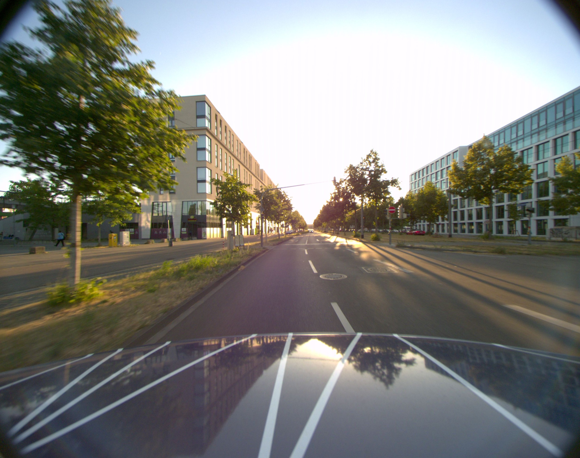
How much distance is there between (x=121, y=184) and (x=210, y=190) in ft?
120

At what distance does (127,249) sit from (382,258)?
2135 cm

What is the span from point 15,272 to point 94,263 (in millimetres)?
2715

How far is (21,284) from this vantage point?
24.0 feet

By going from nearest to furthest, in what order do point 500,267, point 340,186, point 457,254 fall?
point 500,267
point 457,254
point 340,186

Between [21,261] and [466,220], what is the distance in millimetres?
75651

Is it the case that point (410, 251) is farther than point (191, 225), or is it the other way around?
point (191, 225)

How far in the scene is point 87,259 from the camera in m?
12.9

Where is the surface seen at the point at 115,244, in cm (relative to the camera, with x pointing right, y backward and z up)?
(-1688, -1956, -126)

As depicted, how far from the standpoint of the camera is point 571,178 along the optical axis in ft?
65.0

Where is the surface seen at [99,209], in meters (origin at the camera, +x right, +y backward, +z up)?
(-19.23, -20.40, 2.14)

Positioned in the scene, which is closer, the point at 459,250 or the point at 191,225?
the point at 459,250

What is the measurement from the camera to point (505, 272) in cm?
698

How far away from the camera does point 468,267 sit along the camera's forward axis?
7896 millimetres

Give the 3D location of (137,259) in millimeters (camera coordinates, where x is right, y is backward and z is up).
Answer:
(-10090, -13375, -1839)

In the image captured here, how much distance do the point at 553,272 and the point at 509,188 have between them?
61.9 ft

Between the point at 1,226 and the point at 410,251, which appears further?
the point at 1,226

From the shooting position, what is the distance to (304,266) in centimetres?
910

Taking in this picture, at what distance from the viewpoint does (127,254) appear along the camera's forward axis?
1560 cm

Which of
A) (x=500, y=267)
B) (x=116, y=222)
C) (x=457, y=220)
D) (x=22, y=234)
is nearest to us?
(x=500, y=267)

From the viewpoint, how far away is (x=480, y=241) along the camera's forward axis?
65.0 ft

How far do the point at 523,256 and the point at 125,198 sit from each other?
1600 cm

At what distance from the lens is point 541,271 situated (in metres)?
6.83
